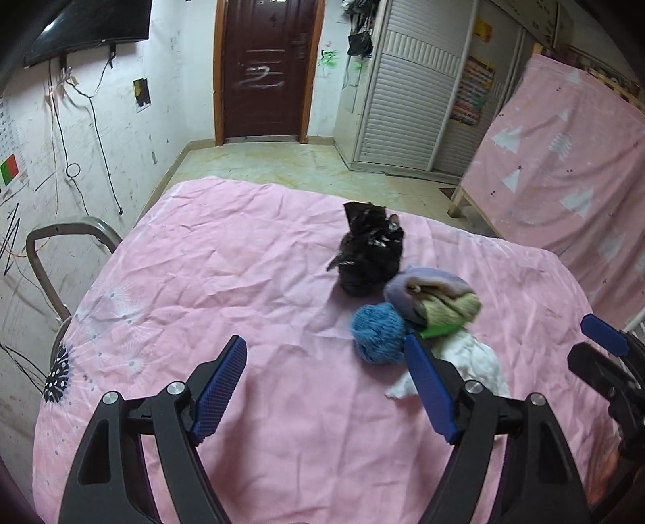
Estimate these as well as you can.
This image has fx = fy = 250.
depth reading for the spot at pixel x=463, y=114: 1.59m
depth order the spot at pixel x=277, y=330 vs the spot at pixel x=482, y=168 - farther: the spot at pixel x=482, y=168
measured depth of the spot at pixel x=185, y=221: 0.19m
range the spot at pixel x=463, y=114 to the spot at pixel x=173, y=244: 2.40m
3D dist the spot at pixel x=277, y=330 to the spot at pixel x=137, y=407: 0.09m
